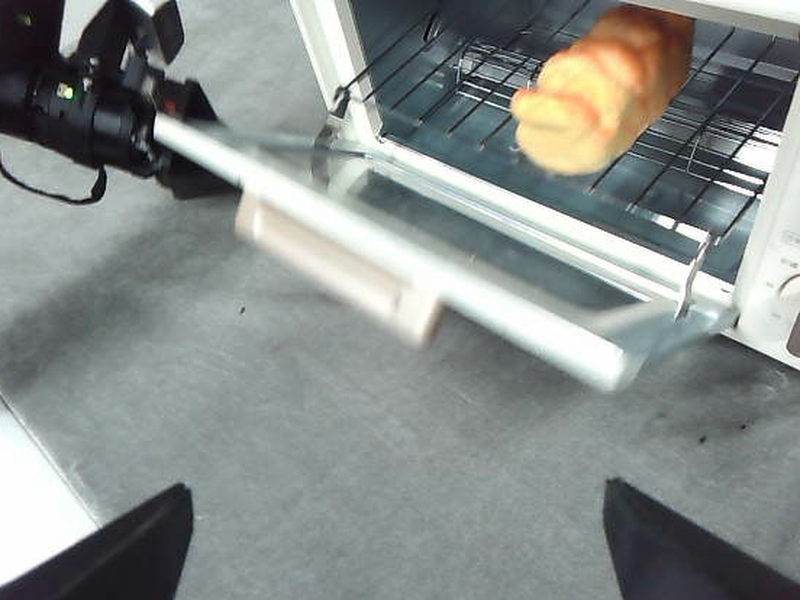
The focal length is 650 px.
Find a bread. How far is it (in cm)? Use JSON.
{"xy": [605, 87], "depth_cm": 31.9}
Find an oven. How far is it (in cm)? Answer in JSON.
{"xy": [410, 206], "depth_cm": 49.5}
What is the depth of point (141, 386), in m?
0.45
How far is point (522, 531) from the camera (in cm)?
34.1
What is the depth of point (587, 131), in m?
0.33
